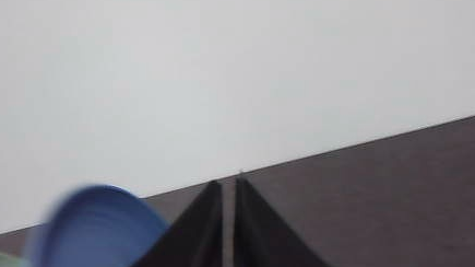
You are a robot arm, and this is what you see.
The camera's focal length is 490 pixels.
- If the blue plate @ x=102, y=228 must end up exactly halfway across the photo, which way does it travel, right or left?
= right
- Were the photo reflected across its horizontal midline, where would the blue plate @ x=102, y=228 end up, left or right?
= left
